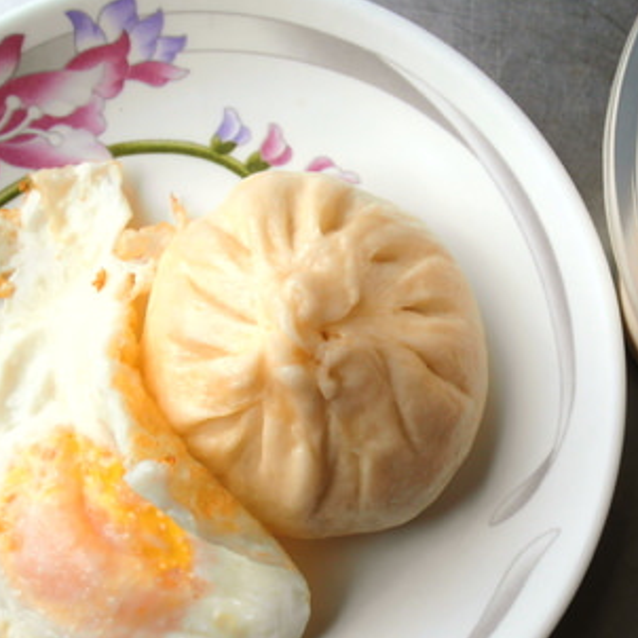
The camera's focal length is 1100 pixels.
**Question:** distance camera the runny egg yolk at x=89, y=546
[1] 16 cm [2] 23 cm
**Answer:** 2

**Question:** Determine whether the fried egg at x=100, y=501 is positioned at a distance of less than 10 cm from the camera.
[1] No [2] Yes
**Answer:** 1

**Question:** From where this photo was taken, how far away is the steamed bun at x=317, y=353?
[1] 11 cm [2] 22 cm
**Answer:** 2

